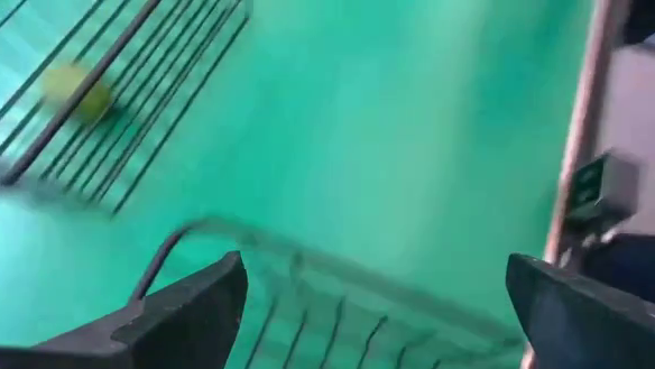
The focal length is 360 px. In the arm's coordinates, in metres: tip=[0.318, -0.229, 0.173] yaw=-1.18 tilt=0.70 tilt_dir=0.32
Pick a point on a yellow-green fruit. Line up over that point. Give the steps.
Yellow-green fruit: pixel (63, 77)
Going straight down, the gripper lands at: (346, 310)
Error right in the picture ≈ -0.234 m
Error up in the picture ≈ 0.180 m
Picture right, in the arm's axes = (cos(yaw), sin(yaw)) = (cos(-1.18), sin(-1.18)) = (0.381, -0.925)
Picture up, in the arm's axes = (-sin(yaw), cos(yaw)) = (0.925, 0.381)
Move = error right × picture right + error up × picture up = -0.234 × (0.381, -0.925) + 0.180 × (0.925, 0.381) = (0.077, 0.285) m
Target = tip + move = (0.318, -0.229) + (0.077, 0.285) = (0.395, 0.056) m
Length of the move = √(0.077² + 0.285²) = 0.295 m
Already lined up (within 0.02 m)? 0.295 ≥ 0.02, so no
